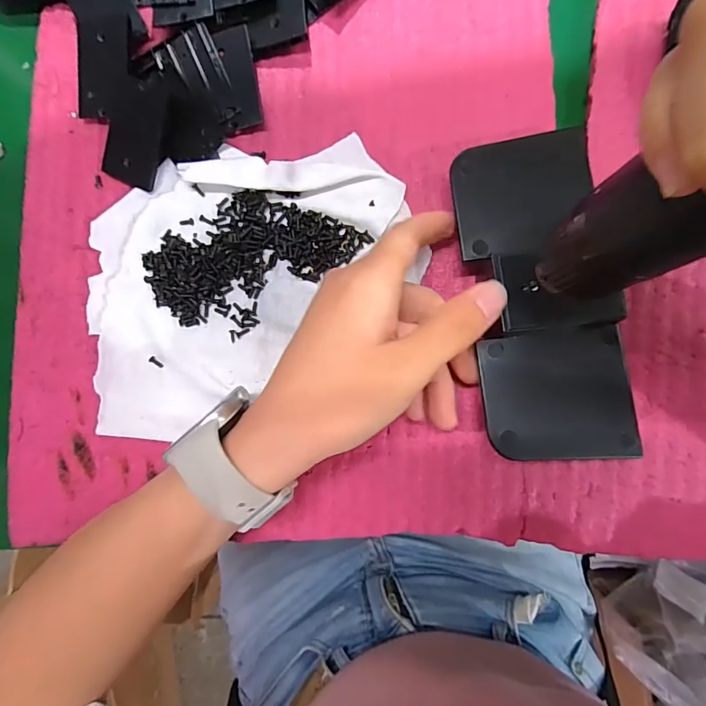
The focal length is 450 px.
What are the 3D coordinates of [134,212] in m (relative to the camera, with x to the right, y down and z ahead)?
(-0.127, -0.081, 0.261)

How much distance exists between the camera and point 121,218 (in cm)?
26.2

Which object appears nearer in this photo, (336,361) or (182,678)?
(336,361)

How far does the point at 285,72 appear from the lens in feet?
0.88

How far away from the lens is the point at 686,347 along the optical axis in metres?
0.23

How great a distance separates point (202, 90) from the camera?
253mm

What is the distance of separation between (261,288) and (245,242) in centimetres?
2.6

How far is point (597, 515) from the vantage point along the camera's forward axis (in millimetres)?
229

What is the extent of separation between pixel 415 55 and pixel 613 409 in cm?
22.2

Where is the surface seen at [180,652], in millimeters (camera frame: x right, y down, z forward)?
(-395, 686, 1029)

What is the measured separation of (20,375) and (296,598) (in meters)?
0.32

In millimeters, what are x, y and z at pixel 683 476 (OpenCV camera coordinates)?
(166, 62, 226)

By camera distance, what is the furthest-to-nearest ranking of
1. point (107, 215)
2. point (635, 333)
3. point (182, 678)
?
point (182, 678)
point (107, 215)
point (635, 333)

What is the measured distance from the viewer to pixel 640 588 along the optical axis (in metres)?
0.70

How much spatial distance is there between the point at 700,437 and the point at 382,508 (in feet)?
0.54

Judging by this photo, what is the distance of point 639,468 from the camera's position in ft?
0.75

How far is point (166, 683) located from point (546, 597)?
0.93 meters

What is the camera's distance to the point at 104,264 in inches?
10.35

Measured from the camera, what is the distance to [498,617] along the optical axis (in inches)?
14.33

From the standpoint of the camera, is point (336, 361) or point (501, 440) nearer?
point (336, 361)

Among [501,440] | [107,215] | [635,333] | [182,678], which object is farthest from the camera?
[182,678]

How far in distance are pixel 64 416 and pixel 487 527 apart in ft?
0.80

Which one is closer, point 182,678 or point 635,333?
point 635,333
